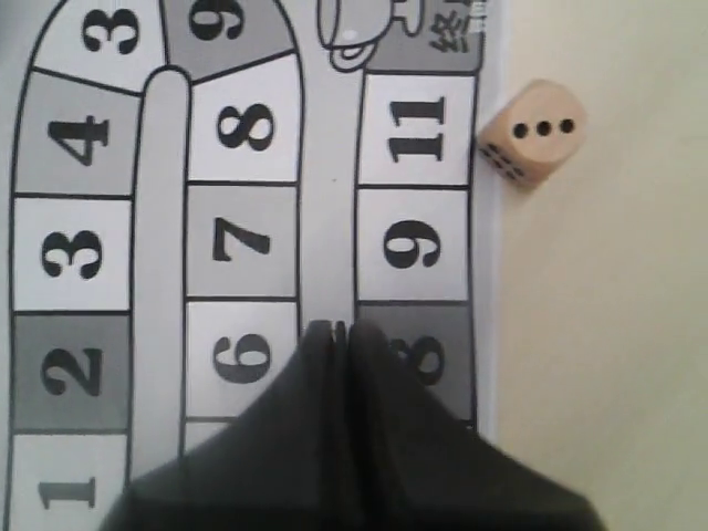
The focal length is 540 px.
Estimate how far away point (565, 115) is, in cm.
18.5
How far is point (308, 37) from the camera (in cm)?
21.7
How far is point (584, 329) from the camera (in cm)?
21.1
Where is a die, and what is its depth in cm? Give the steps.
Location: (537, 132)
Edges: (497, 171), (575, 96)
Span in the image = √((575 - 497)² + (171 - 96)²) = 108 px
True span ≈ 3.7 cm
Depth = focal length × true span / span in the image = 540 × 3.7 / 108 = 18.5 cm
